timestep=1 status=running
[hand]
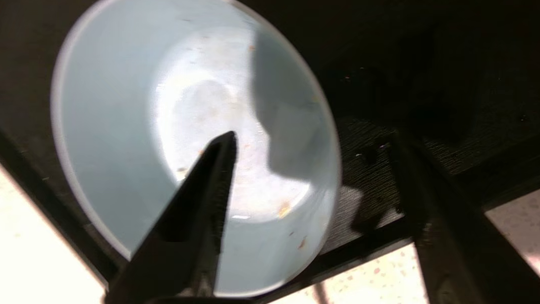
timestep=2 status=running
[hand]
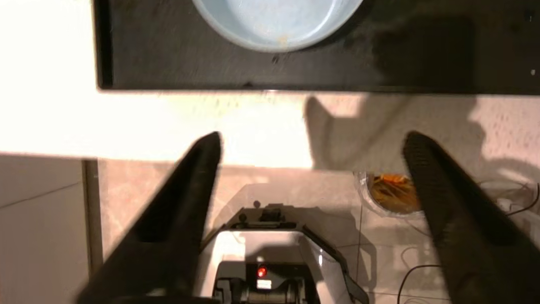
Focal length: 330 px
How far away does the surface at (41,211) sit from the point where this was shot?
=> 0.985 m.
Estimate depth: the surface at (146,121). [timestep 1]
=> 0.201 m.
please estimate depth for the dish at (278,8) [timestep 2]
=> 0.263 m.
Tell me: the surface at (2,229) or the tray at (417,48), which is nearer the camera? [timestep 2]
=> The tray at (417,48).
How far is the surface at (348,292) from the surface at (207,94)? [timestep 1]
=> 0.146 m.
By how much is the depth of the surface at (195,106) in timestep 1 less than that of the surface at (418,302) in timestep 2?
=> 0.914 m.
